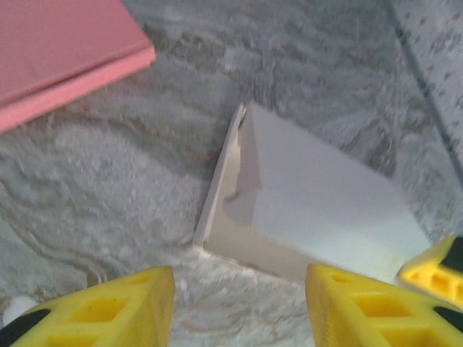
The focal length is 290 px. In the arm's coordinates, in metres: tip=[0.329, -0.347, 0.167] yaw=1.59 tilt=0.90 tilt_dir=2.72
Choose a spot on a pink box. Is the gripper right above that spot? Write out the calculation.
Pink box: pixel (66, 48)
Where the gripper would land: (148, 276)
Gap right in the image ≈ -0.081 m
Gap up in the image ≈ 0.154 m
Image right, in the arm's axes = (cos(yaw), sin(yaw)) = (cos(1.59), sin(1.59)) = (-0.019, 1.000)
Image up, in the arm's axes = (-sin(yaw), cos(yaw)) = (-1.000, -0.019)
Move = gap right * image right + gap up * image up = -0.081 * (-0.019, 1.000) + 0.154 * (-1.000, -0.019) = (-0.152, -0.084) m
New position = tip + move = (0.329, -0.347) + (-0.152, -0.084) = (0.177, -0.431) m
Length of the move = sqrt((-0.152)^2 + (-0.084)^2) = 0.174 m
Lined up (within 0.02 m)? 0.174 >= 0.02, so no
